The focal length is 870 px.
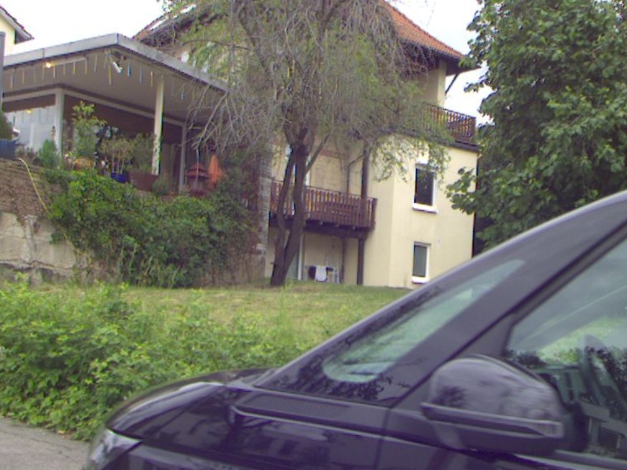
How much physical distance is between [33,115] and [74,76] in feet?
7.12

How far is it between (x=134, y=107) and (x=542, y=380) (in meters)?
18.1

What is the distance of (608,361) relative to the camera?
3.30m

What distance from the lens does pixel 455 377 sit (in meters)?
1.78

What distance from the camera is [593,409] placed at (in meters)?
1.80

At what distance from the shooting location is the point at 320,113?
48.9 ft

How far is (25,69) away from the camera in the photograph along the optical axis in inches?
662

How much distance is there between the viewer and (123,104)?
61.8 feet

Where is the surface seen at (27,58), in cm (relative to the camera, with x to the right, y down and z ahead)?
(-527, -311, 1646)

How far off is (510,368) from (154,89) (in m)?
16.5

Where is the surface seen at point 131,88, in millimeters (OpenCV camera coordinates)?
(-3612, -2780, 17685)

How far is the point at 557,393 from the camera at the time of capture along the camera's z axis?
6.43ft

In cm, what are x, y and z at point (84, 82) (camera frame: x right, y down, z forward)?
(-449, -287, 1750)

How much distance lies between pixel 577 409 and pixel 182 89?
16.3 metres

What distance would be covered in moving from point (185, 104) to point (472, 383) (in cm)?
1754

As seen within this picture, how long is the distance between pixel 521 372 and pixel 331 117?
15.4 metres

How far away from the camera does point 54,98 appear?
18.5m

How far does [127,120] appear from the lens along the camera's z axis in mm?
19234
